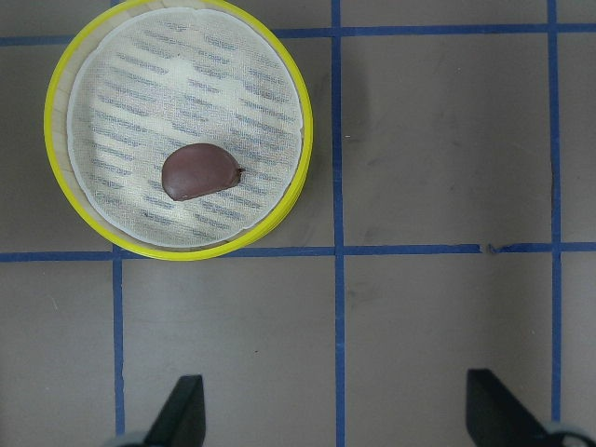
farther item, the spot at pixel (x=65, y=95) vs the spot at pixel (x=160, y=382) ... the spot at pixel (x=160, y=382)
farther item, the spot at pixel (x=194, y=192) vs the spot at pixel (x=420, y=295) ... the spot at pixel (x=420, y=295)
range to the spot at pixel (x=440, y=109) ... 46.6 cm
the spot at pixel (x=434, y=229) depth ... 46.9 cm
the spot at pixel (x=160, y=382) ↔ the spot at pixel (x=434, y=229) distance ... 34.5 cm
